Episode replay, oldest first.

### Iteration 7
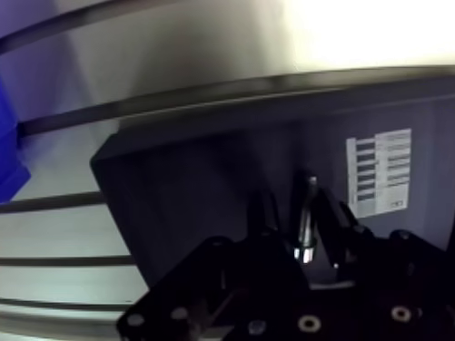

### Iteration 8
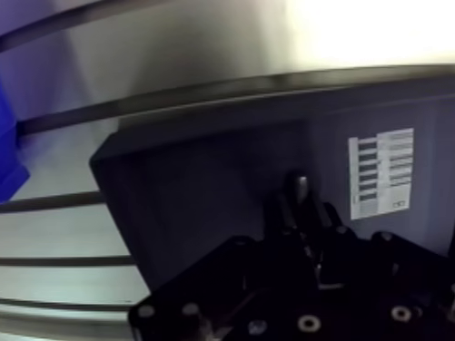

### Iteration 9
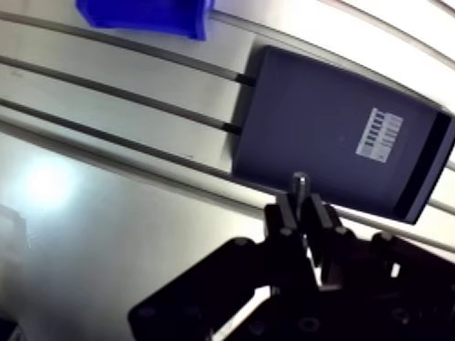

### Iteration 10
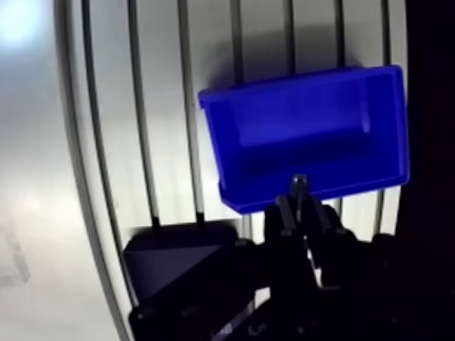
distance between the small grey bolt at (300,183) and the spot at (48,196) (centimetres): 30.2
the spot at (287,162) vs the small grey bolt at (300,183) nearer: small grey bolt at (300,183)
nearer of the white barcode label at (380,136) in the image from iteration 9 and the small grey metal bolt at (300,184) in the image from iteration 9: small grey metal bolt
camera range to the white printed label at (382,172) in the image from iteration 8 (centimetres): 17.0
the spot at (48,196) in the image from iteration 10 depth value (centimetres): 35.8
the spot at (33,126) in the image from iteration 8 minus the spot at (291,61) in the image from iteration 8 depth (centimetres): 2.5
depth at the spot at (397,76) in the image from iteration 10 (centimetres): 25.1
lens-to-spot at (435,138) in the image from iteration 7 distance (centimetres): 16.0
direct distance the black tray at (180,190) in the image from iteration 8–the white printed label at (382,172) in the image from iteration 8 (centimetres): 10.6
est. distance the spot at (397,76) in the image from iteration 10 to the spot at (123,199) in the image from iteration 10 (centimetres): 29.6
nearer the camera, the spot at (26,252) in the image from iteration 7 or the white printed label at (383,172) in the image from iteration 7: white printed label at (383,172) in the image from iteration 7
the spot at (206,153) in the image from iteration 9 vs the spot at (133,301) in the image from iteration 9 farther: spot at (133,301) in the image from iteration 9
